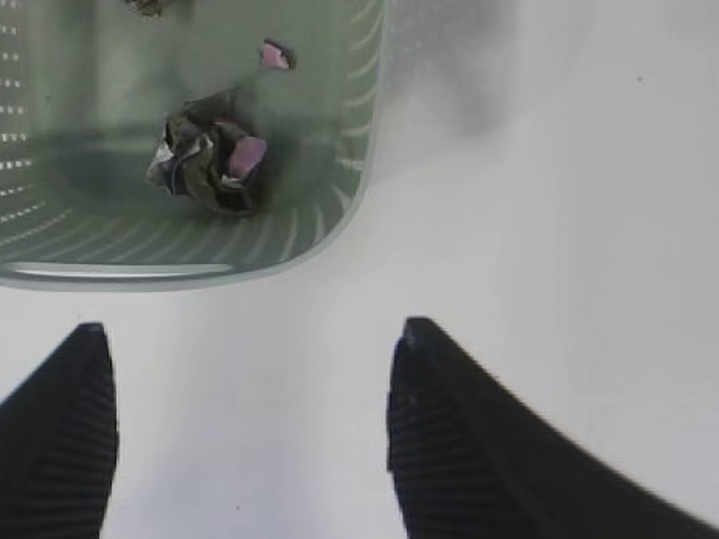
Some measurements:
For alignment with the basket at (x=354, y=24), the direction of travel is right.
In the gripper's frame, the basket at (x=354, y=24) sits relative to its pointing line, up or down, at 0.010 m up.
